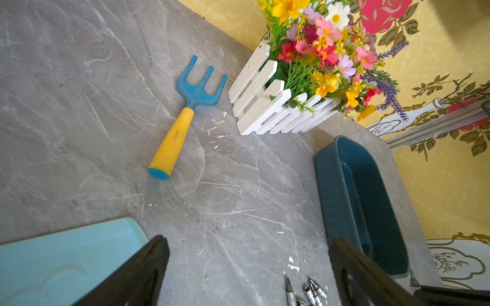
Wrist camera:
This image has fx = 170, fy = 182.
How far to the side of the end effector does the dark teal storage box at <359, 218> lie?
A: 27 cm left B: 27 cm right

B: 27 cm right

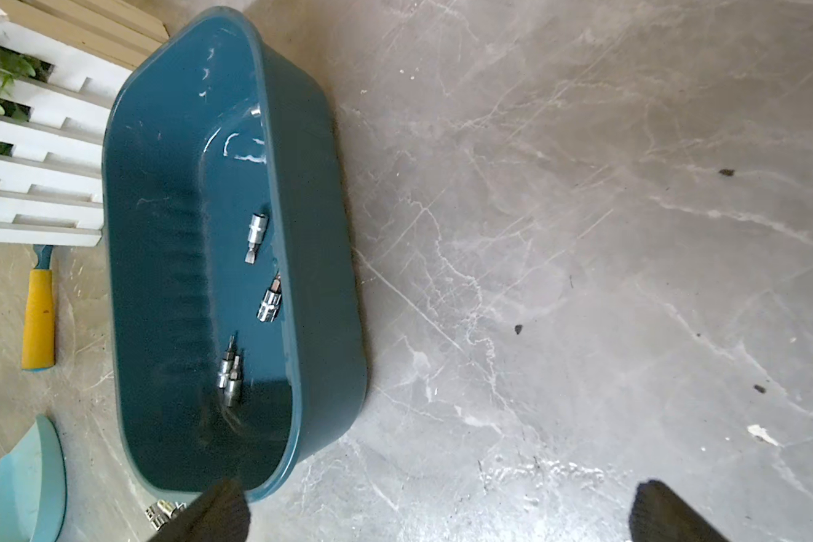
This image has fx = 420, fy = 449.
How far to the side of the end effector does the dark teal storage box at <219, 144> lie?
A: 16 cm right B: 16 cm left

B: 16 cm left

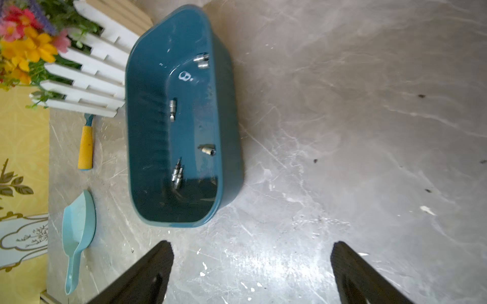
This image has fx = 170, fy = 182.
How far to the side of the end effector does the dark teal storage box at <164, 76> lie?
A: 15 cm right B: 15 cm left

B: 15 cm left

